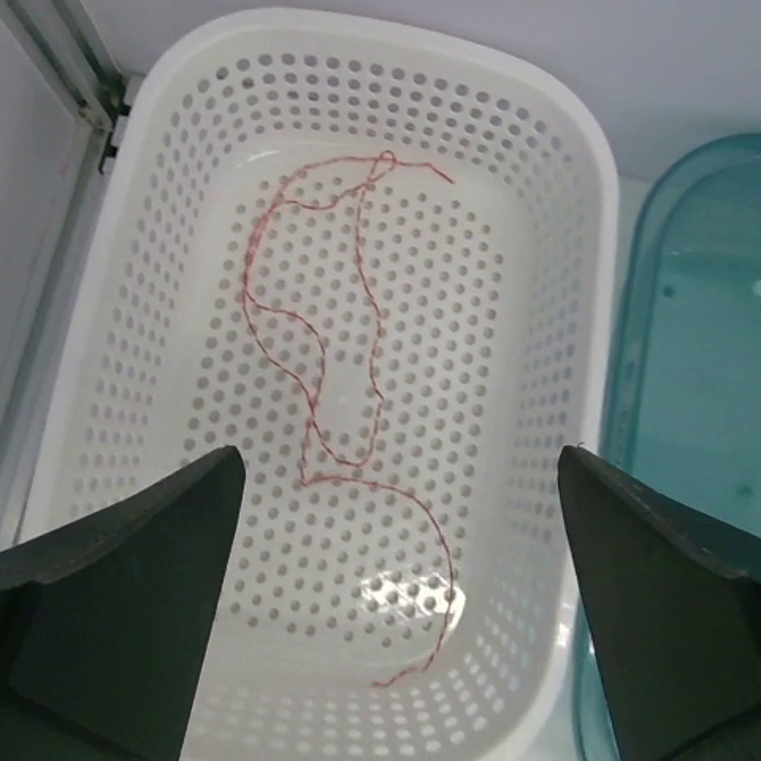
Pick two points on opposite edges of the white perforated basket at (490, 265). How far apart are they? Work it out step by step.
True span ≈ 24.2 cm
Opposite edges: (64, 359), (596, 433)
Span in pixels = √((596 - 64)² + (433 - 359)²) = 537 px
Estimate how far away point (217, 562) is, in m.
0.133
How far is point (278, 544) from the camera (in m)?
0.346
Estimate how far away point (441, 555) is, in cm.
35.3
